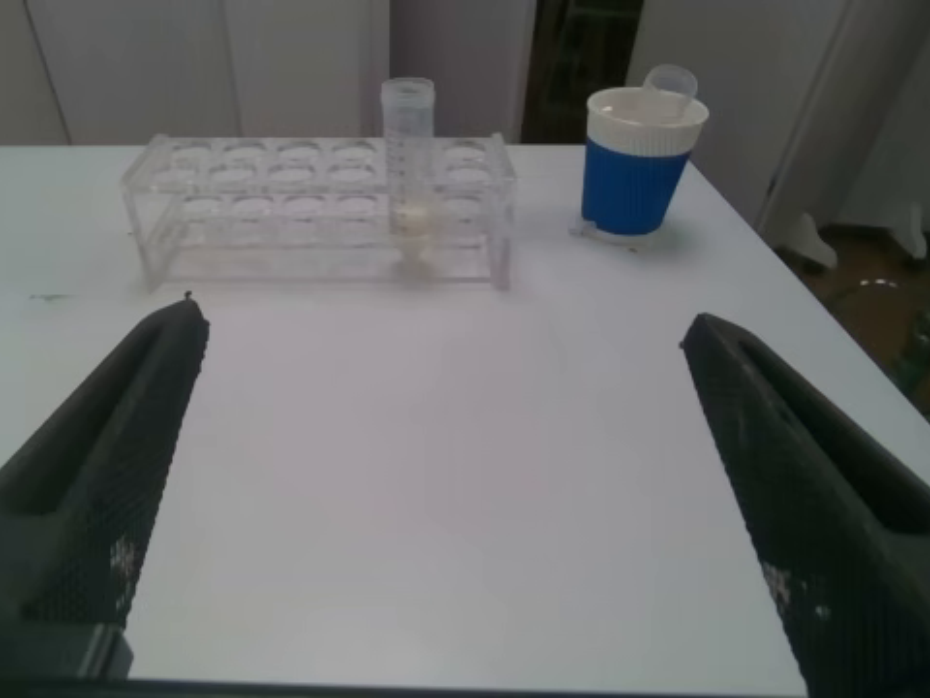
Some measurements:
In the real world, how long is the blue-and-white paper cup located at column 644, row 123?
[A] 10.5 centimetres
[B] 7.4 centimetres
[A] 10.5 centimetres
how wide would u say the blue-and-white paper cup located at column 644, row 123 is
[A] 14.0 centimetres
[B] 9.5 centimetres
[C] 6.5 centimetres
[C] 6.5 centimetres
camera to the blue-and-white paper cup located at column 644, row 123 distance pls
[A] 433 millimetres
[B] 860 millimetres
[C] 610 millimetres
[A] 433 millimetres
